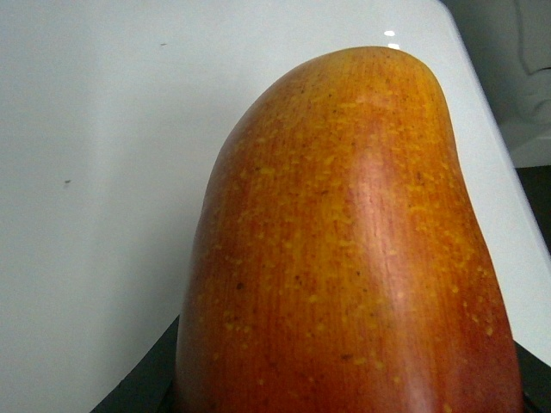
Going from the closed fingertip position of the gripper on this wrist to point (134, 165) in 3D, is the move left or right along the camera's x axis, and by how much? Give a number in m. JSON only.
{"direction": "left", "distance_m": 0.064}

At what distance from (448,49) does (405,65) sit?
159 mm

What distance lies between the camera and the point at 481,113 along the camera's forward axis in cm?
18.7

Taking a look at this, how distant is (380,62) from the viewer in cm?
6.7

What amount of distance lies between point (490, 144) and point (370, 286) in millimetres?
166

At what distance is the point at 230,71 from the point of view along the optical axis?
15.5 cm

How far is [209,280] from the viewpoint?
0.201 ft

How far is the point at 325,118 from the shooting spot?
0.061 m

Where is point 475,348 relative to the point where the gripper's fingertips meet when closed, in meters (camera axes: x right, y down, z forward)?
(0.022, 0.000, -0.044)

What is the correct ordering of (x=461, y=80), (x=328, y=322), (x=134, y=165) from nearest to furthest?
1. (x=328, y=322)
2. (x=134, y=165)
3. (x=461, y=80)

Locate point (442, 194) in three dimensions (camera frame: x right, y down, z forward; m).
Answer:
(0.027, -0.003, 0.060)

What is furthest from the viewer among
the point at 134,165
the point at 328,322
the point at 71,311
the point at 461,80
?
the point at 461,80

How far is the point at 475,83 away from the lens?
0.631ft

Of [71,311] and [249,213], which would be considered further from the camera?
[71,311]

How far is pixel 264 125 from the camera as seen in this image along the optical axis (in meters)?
0.065

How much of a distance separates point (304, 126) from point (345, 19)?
15.6 centimetres

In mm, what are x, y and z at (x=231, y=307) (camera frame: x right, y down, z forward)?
(-9, 15, 55)

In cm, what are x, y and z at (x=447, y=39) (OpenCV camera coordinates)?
(9.3, -10.0, 19.8)

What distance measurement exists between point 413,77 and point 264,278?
0.159 ft

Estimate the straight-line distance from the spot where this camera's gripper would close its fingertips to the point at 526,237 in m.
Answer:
0.119

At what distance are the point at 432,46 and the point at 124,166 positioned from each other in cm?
17.6

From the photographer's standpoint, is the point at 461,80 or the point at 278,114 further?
the point at 461,80

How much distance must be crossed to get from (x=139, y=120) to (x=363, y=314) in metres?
0.120

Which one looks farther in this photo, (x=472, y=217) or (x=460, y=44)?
(x=460, y=44)

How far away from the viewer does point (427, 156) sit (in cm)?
6.1

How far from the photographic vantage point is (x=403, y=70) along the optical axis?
0.221 feet

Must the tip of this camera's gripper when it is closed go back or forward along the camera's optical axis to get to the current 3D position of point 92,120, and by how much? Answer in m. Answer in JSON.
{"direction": "forward", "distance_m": 0.030}
